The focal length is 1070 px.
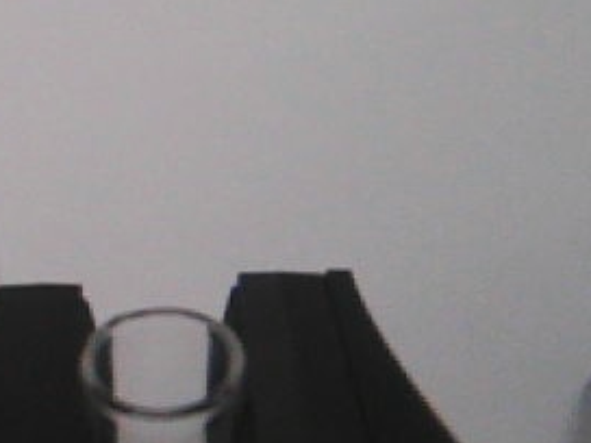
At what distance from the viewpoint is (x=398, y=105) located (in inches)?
31.50

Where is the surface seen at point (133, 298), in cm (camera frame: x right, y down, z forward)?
(-11.4, 5.5, 75.6)

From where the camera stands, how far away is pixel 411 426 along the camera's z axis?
3.75 inches

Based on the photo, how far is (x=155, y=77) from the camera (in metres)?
0.73

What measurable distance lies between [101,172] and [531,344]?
0.37 m

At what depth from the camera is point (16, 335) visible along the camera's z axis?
10.6cm

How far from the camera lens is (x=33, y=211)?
0.71m

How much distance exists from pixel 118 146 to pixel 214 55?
9.3cm

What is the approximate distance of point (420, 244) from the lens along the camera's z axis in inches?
32.72

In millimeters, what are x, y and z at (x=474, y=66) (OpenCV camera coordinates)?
(133, -117, 817)

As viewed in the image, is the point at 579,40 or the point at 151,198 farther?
the point at 579,40

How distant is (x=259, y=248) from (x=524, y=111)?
23.2cm

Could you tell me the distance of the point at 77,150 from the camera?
716 mm

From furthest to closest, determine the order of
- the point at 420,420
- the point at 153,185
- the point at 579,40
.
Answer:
the point at 579,40, the point at 153,185, the point at 420,420

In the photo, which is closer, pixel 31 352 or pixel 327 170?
pixel 31 352

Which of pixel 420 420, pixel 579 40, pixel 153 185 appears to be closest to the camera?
pixel 420 420

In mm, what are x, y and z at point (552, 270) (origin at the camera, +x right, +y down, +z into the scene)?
(198, 36, 880)

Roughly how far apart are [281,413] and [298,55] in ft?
2.23

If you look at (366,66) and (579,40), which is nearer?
(366,66)

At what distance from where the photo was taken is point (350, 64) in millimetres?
779

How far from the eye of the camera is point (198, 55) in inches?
28.92

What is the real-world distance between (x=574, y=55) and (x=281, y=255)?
276mm

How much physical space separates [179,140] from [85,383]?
0.65m
